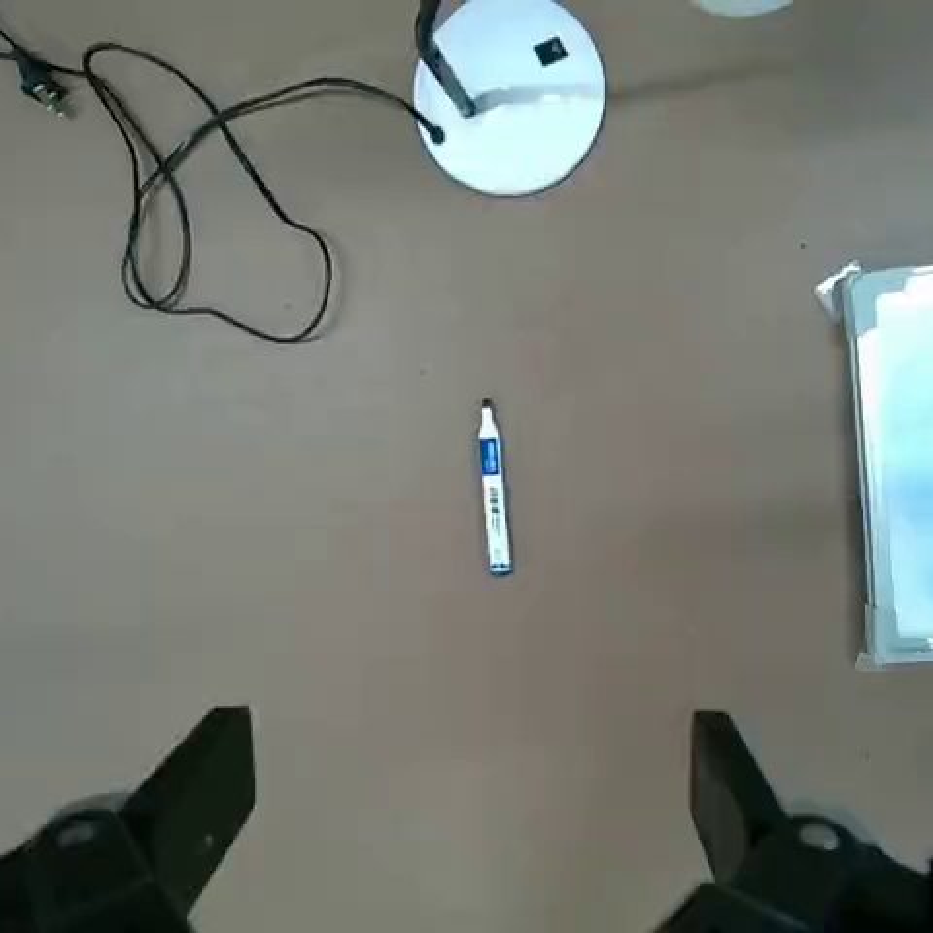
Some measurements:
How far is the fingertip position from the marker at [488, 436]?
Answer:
0.429 m
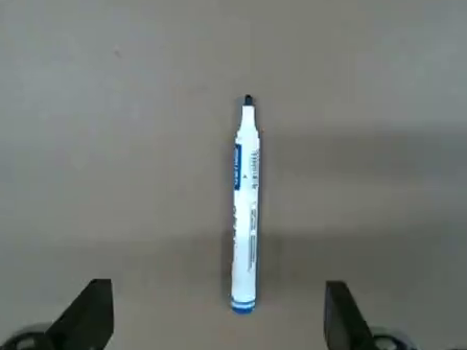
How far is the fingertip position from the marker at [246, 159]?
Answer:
0.110 m
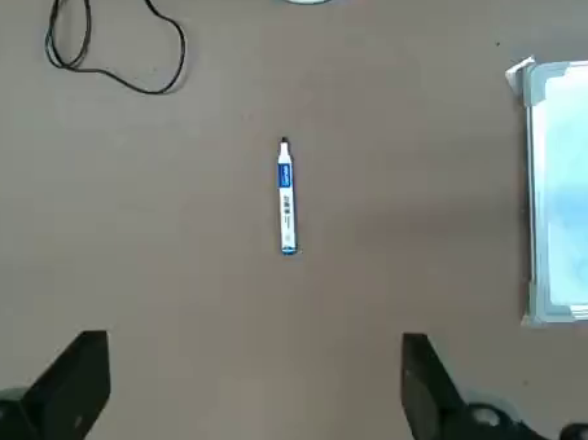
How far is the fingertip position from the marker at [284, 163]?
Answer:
0.430 m
